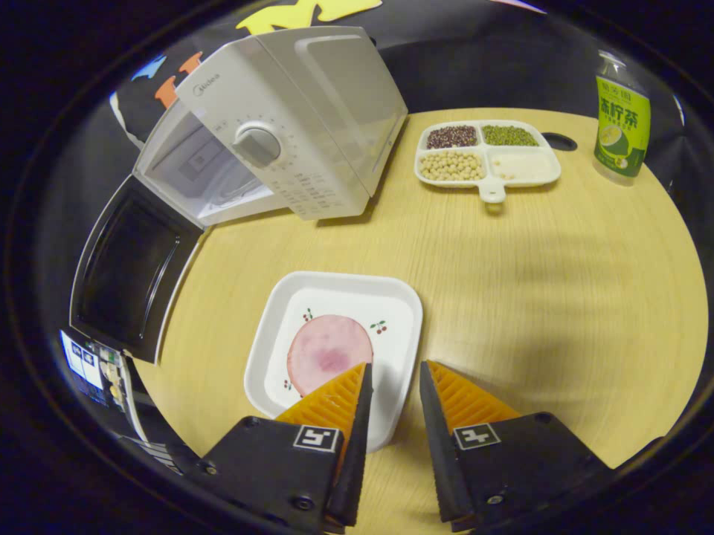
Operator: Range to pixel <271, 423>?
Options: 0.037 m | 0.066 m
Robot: 0.066 m
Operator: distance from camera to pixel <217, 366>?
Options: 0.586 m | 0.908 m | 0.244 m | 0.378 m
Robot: 0.244 m
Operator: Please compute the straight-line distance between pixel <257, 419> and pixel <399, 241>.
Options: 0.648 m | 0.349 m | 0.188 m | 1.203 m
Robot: 0.188 m
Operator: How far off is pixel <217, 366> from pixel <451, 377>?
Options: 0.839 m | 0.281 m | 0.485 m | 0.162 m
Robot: 0.281 m
